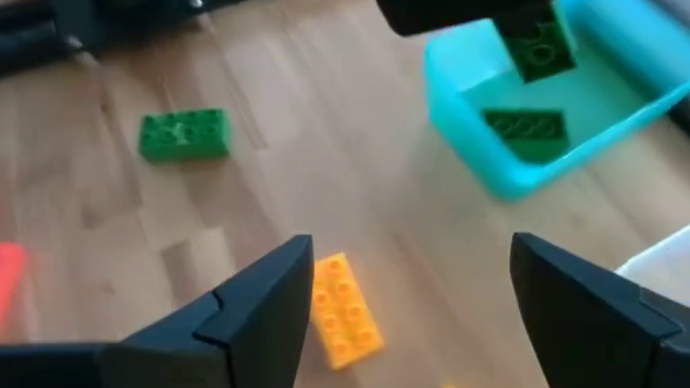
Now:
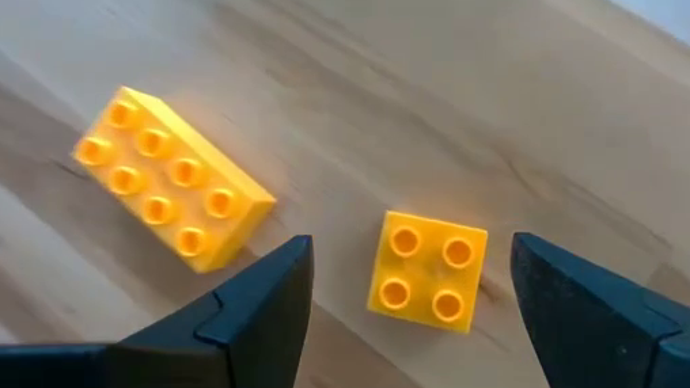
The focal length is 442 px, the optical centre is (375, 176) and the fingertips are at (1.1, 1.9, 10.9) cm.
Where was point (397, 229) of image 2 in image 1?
out of view
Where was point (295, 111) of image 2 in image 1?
[414, 307]
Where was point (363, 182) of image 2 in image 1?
[433, 363]
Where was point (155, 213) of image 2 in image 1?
[328, 324]
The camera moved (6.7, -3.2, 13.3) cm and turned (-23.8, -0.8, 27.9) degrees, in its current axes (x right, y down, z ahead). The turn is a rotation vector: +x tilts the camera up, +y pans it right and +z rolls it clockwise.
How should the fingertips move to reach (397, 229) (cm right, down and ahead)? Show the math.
In image 1: out of view, so can't triangulate
Depth ≈ 13.4 cm
Right of the camera = (x - centre x) * depth / focal length = (397 - 375) * 13.4 / 442 = 0.7 cm
Down from the camera = (y - centre y) * depth / focal length = (229 - 176) * 13.4 / 442 = 1.6 cm
Offset = (right, down, depth) - fingertips = (0.7, 1.6, 13.4) - (1.1, 1.9, 10.9) = (-0.4, -0.3, 2.5) cm
Would closing now pinch that exact spot? no
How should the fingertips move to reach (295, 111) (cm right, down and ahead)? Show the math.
In image 1: (414, 307)
Lens distortion: small
Without the rotation = (414, 307) rotated by (23.8, 0.8, -27.9) degrees = (431, 92)
Disparity in x = 431 - 295 = 136 px
Pixels from centre = 431 - 375 = 56 px
Depth = (focal length * move right - pixels from centre * move ahead) / disparity = (442 * 6.7 - 56 * 13.3) / 136 = (2961.4 - 744.8) / 136 = 2216.6 / 136 = 16.3 cm
Right of the camera = (x - centre x) * depth / focal length = (295 - 375) * 16.3 / 442 = -3.0 cm
Down from the camera = (y - centre y) * depth / focal length = (111 - 176) * 16.3 / 442 = -2.4 cm
Offset = (right, down, depth) - fingertips = (-3.0, -2.4, 16.3) - (1.1, 1.9, 10.9) = (-4.1, -4.3, 5.4) cm
Would closing now pinch that exact spot? no
